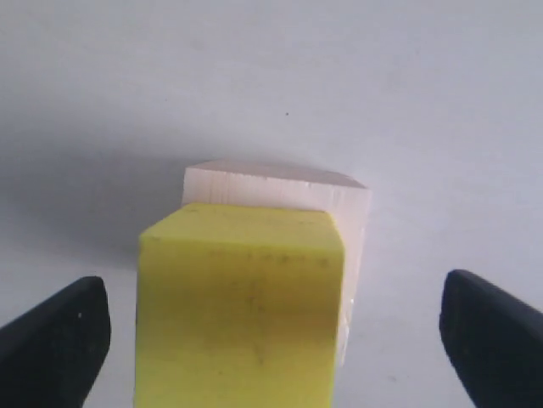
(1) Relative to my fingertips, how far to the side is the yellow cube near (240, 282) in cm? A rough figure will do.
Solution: left 1
